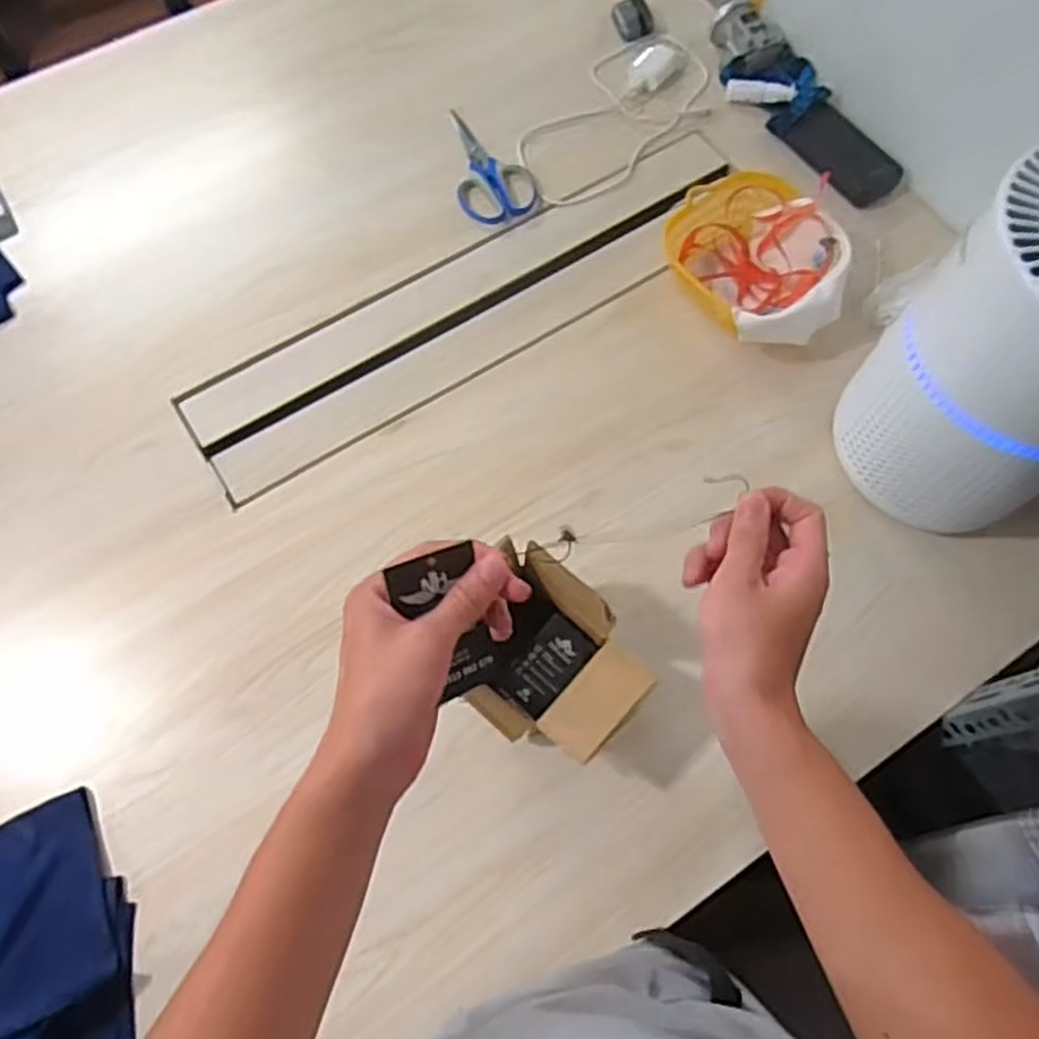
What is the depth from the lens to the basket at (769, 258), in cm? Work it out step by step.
Opposite edges: (664, 254), (852, 254)
True size across the line of sight ≈ 20.0 cm
Apparent size = 852 - 664 = 188 px
Focal length ≈ 800 px
Distance from the camera = focal length × true size / apparent size = 800 × 20.0 / 188 = 85.1 cm
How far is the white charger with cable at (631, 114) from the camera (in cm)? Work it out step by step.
Opposite edges: (542, 197), (707, 68)
True size across the line of sight ≈ 25.8 cm
Apparent size = √((707 - 542)² + (197 - 68)²) = 209 px
Distance from the camera = focal length × true size / apparent size = 800 × 25.8 / 209 = 98.8 cm
